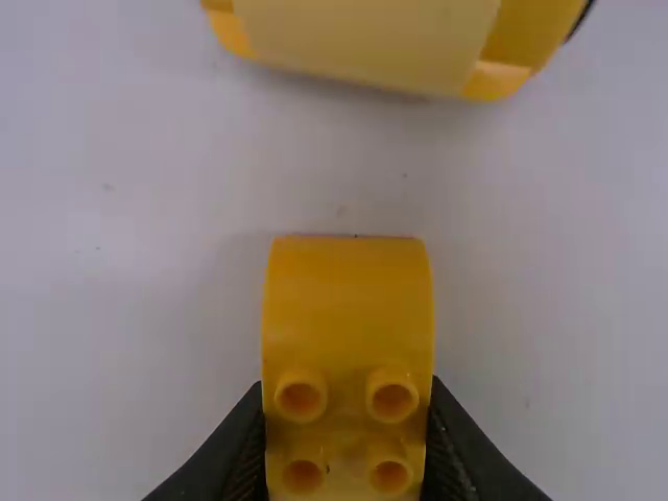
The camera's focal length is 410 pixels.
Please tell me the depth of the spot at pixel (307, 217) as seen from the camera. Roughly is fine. ~9 cm
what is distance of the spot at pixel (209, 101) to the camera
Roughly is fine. ~9 cm
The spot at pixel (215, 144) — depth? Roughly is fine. ~9 cm
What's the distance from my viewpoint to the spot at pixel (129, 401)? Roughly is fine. ~11 cm
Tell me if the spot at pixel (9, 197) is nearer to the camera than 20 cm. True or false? true
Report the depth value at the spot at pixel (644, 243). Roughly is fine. ~9 cm
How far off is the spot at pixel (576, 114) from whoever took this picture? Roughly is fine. ~8 cm
